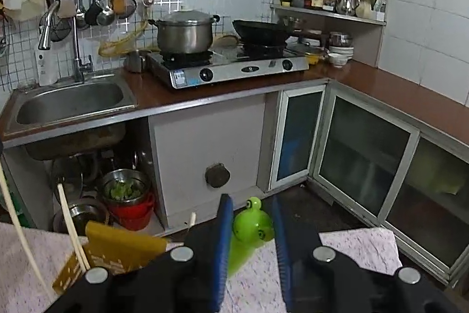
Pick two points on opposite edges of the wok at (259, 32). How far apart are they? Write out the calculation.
Real size ≈ 26.3 cm
Endpoints: (236, 31), (290, 35)
Size in the image = √((290 − 236)² + (35 − 31)²) = 54 px
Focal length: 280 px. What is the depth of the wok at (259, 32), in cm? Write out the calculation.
Distance from the camera = focal length × real size / size in the image = 280 × 26.3 / 54 = 136.4 cm
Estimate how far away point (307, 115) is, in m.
1.431
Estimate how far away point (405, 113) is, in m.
1.071
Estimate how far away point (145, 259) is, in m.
0.279
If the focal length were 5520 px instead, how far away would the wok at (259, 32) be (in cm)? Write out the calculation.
Distance from the camera = focal length × real size / size in the image = 5520 × 26.3 / 54 = 2688.4 cm
